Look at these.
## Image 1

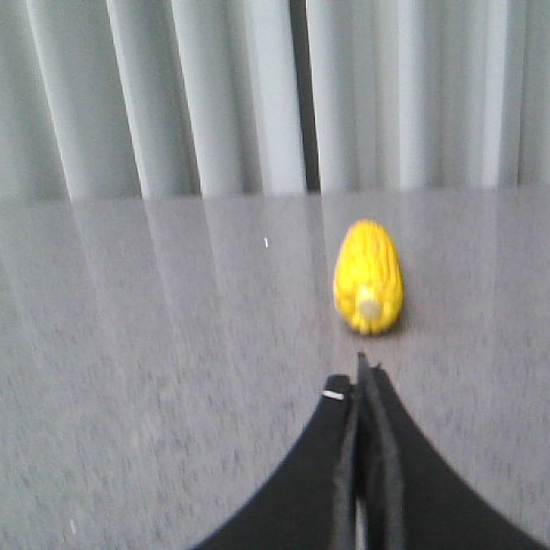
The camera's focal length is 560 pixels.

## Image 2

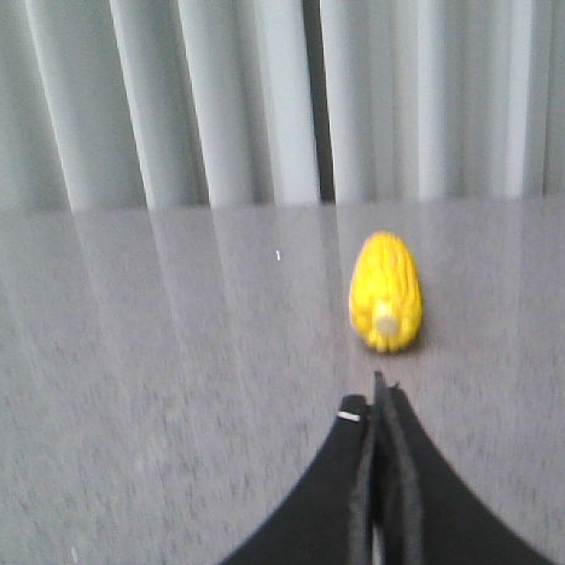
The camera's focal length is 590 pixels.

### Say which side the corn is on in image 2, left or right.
right

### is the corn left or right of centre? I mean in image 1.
right

